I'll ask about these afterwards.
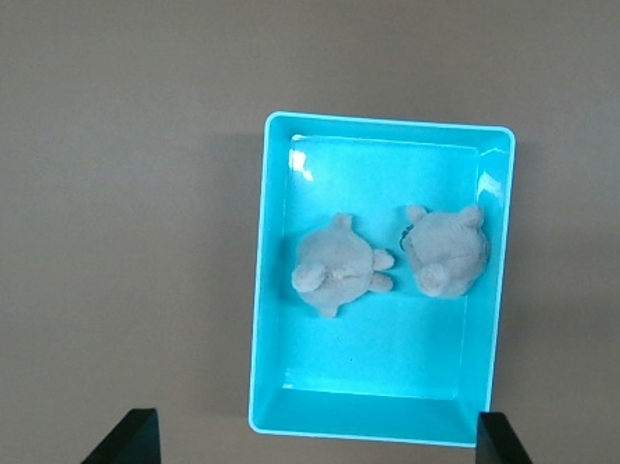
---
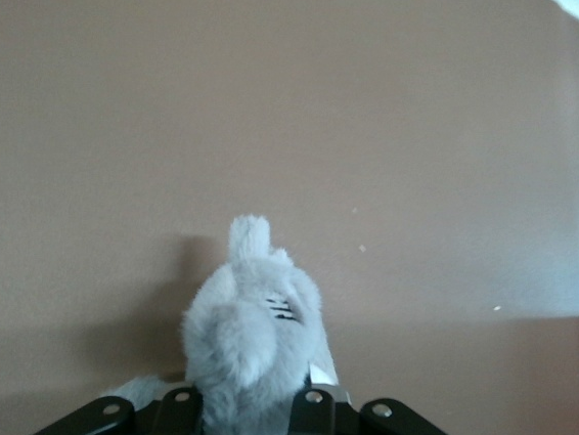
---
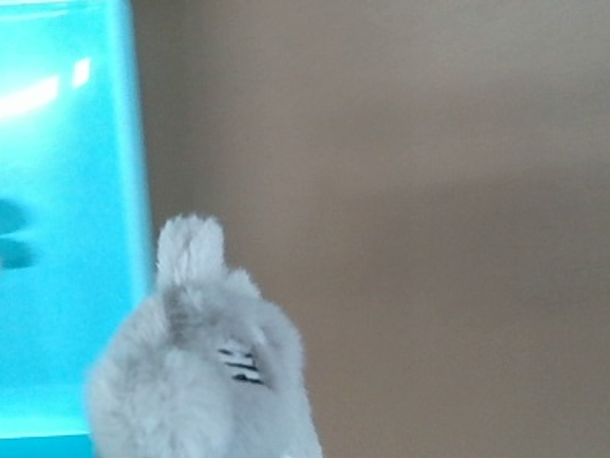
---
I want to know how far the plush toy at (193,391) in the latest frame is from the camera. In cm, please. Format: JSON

{"estimate_cm": 11.9}

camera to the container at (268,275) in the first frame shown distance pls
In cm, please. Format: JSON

{"estimate_cm": 57.8}

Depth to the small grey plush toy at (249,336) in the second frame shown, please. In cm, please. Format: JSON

{"estimate_cm": 12.1}

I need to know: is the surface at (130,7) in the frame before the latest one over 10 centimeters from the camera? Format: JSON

{"estimate": true}

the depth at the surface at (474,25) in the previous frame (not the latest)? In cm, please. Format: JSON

{"estimate_cm": 36.8}

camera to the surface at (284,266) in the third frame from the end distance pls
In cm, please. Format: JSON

{"estimate_cm": 63.7}

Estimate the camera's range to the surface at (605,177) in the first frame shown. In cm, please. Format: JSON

{"estimate_cm": 60.0}

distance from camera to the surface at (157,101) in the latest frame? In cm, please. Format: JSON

{"estimate_cm": 39.9}

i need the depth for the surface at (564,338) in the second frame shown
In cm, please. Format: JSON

{"estimate_cm": 32.9}

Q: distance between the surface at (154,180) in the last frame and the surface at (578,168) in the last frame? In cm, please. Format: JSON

{"estimate_cm": 28.2}

